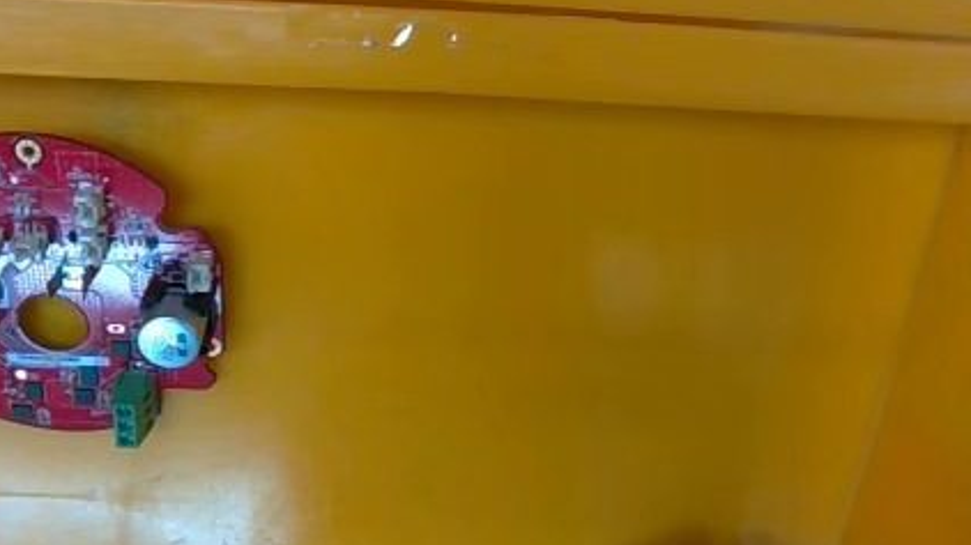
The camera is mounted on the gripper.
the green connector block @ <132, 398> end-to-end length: 2.0 centimetres
